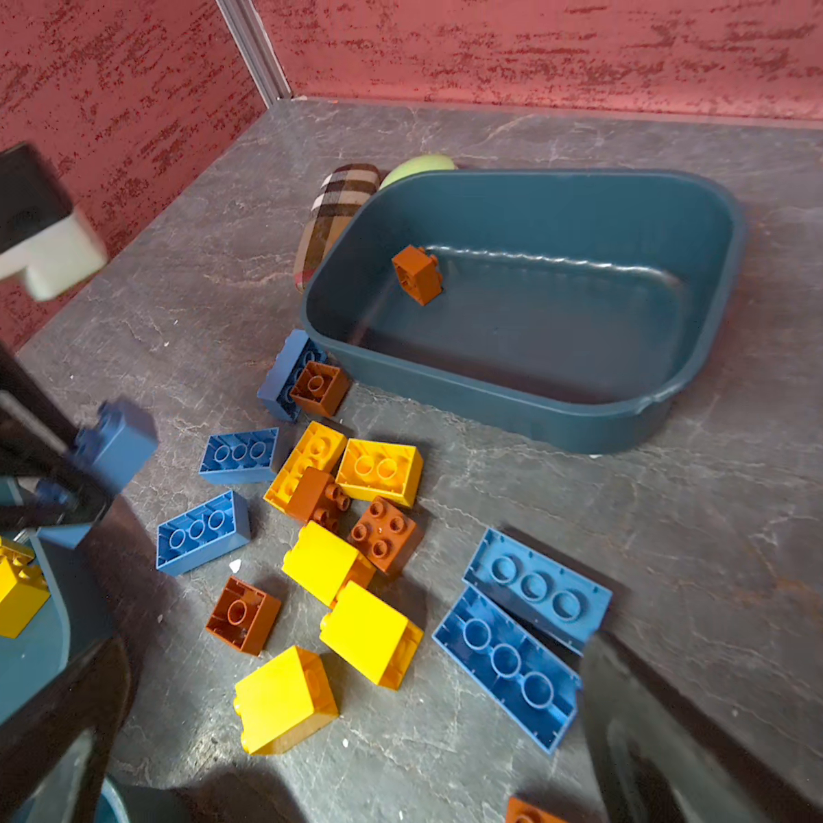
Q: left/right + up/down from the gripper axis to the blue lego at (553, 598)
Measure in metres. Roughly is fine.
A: Right by 0.10 m, down by 0.10 m.
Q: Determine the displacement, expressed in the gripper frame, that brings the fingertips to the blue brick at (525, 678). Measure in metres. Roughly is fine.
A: Right by 0.08 m, down by 0.11 m, forward by 0.07 m.
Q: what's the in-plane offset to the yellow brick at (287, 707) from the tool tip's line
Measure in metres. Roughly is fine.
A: Left by 0.03 m, down by 0.14 m.
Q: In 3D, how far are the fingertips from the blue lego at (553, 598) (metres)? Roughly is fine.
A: 0.17 m.
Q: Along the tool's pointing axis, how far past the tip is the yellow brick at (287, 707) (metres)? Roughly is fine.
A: 0.08 m.
